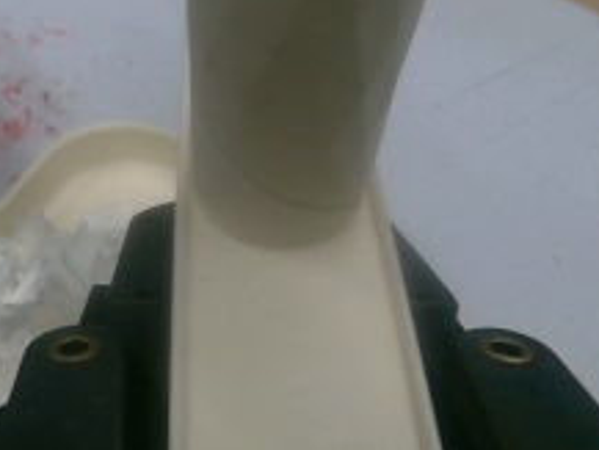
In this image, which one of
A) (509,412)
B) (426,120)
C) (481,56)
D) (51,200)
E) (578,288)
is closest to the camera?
(509,412)

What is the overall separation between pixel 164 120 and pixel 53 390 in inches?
8.47

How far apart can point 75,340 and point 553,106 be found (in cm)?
29.2

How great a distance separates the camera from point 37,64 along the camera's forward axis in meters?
0.280

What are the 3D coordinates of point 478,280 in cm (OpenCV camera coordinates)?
(6.4, 2.0, 23.0)

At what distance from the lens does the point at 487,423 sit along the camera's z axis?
0.216 feet

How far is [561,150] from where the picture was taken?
0.289m

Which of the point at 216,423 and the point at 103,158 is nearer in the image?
the point at 216,423

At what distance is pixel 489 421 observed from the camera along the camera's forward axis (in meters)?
0.065

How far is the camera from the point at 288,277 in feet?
0.270

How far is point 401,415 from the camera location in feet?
0.233

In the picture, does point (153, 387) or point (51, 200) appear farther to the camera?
point (51, 200)

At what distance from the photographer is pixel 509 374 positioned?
0.072 m

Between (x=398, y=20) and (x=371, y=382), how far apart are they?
0.042 m

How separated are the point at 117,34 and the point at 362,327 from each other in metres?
0.274

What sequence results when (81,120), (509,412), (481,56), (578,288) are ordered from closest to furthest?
(509,412) → (578,288) → (81,120) → (481,56)

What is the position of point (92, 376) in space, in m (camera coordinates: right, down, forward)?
(-0.023, 0.017, 0.065)

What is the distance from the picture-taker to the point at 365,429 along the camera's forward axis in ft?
0.228

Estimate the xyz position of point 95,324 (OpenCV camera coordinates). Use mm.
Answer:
(-28, 14, 79)

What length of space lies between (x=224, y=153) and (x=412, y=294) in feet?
0.108

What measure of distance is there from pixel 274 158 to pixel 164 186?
0.163 m

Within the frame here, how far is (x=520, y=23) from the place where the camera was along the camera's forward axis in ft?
1.196

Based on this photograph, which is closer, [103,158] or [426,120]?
[103,158]
